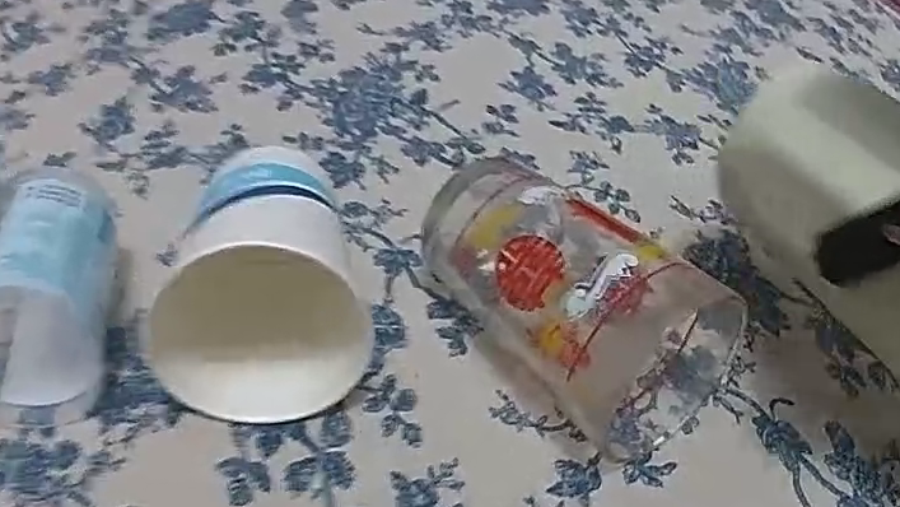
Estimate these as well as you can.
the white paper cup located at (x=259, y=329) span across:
65 millimetres
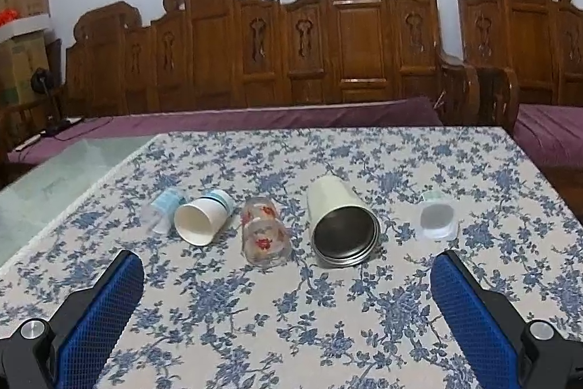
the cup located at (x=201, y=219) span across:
62 millimetres
